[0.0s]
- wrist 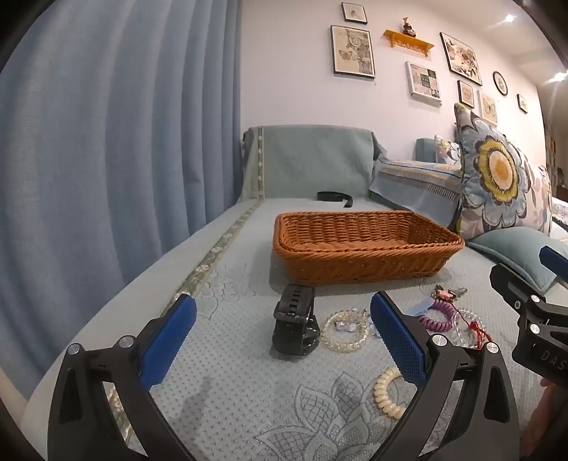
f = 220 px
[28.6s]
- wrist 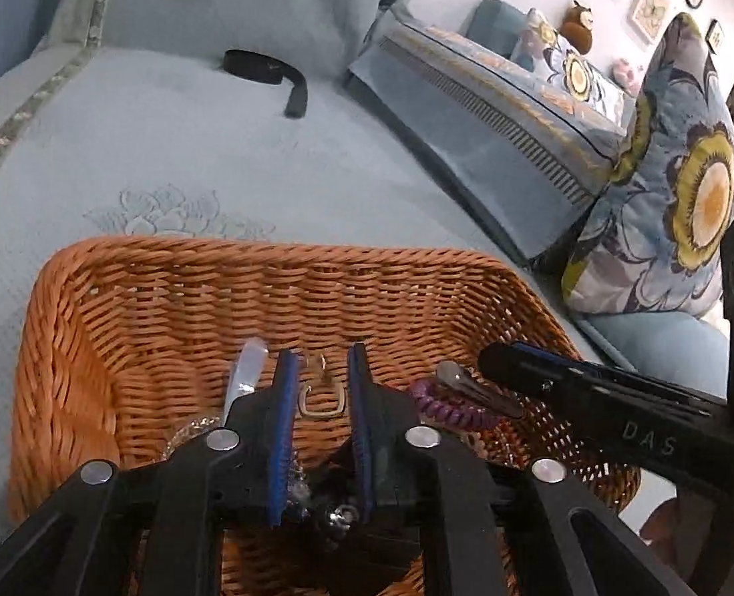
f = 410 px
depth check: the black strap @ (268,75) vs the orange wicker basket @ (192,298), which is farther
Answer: the black strap
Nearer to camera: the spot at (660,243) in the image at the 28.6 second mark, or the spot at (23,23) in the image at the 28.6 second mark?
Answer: the spot at (660,243) in the image at the 28.6 second mark
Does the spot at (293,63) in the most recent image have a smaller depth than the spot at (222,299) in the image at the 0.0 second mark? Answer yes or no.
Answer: no
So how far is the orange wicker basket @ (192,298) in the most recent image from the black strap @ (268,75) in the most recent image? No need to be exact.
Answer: ~0.73 meters
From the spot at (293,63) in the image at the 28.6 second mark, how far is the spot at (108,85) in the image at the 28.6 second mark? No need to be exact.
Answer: ~0.51 meters
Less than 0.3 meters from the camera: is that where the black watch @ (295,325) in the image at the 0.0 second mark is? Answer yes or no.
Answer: yes
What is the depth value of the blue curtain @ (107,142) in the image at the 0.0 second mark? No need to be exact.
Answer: ~0.32 meters
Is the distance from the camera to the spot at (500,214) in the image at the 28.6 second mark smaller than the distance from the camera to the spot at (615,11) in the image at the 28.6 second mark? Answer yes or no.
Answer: yes
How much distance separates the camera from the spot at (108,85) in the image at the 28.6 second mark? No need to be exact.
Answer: ~0.46 meters
